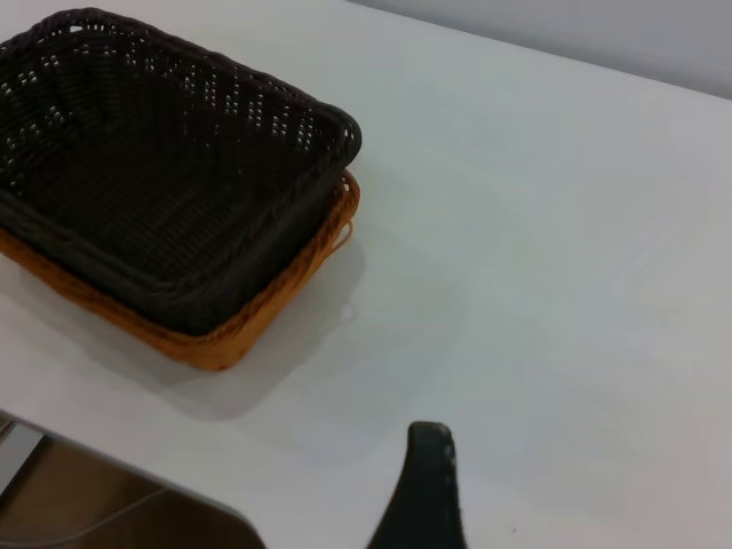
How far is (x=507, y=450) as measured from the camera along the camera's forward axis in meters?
0.499

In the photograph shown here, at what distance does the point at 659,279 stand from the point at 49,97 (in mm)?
534

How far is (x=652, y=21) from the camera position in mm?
720

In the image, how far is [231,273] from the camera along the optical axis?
413mm

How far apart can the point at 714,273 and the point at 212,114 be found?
0.439m

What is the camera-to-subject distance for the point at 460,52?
29.77 inches

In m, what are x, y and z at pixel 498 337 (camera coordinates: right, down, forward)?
(0.110, 0.046, 0.552)

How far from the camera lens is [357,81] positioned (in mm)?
725

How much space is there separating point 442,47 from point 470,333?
1.182 ft

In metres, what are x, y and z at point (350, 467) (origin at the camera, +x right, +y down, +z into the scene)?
(-0.007, 0.131, 0.490)

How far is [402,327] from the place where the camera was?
1.820 ft

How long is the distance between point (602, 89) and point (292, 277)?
0.432 meters

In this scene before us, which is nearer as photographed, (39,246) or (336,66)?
(39,246)

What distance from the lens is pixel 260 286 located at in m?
0.476

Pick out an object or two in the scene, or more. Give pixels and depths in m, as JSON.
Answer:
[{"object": "black basket", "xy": [160, 184], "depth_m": 0.604}, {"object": "brown basket", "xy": [219, 342], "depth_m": 0.452}]

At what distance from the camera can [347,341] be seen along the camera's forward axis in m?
0.547
